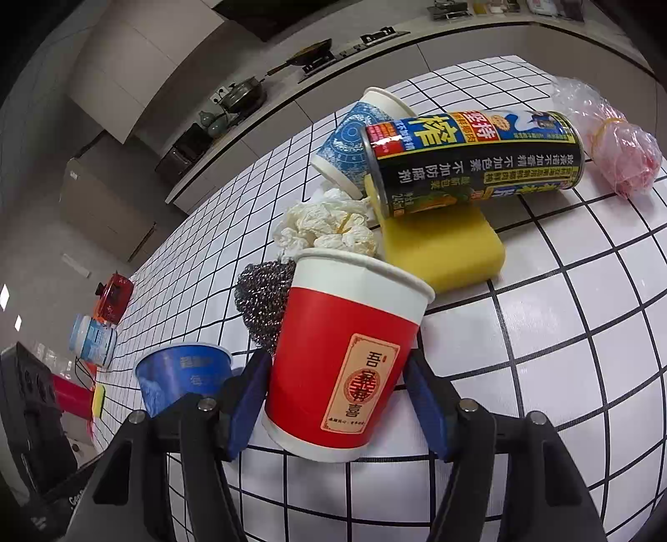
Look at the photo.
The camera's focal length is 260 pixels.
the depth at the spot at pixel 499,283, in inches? approx. 4.7 inches
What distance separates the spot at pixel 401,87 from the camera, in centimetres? approx. 30.0 centimetres
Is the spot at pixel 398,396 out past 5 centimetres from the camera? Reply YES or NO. YES
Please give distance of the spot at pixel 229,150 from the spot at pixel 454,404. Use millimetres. approx. 1799 millimetres
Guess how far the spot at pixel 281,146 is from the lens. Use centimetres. approx. 41.2 centimetres
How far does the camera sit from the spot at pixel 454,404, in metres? approx. 0.076 metres
